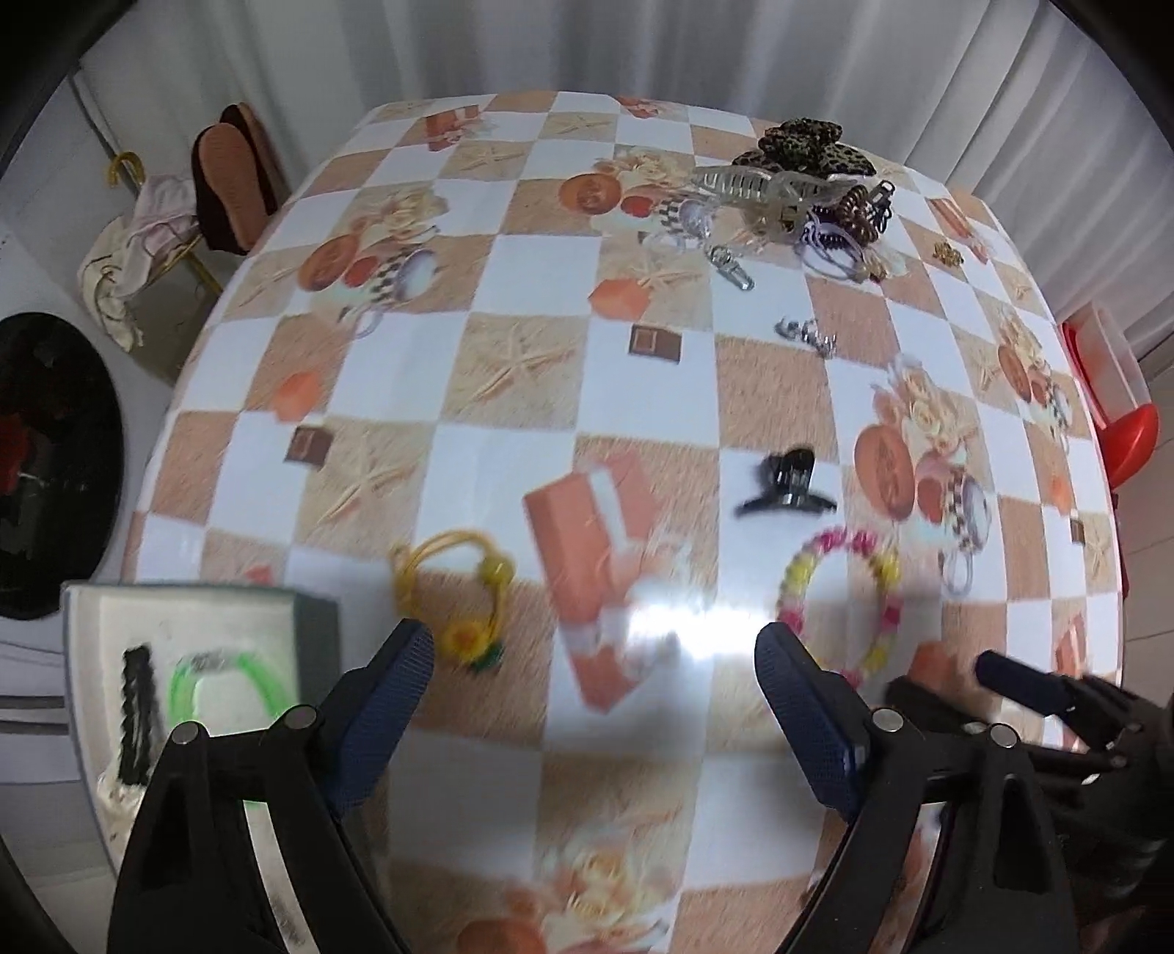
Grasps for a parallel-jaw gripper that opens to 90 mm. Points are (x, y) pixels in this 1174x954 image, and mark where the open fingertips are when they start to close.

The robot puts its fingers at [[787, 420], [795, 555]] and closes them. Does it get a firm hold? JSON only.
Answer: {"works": true}

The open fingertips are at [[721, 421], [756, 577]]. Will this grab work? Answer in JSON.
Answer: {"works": false, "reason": "misses"}

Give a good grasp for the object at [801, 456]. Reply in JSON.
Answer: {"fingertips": [[792, 440], [797, 533]]}

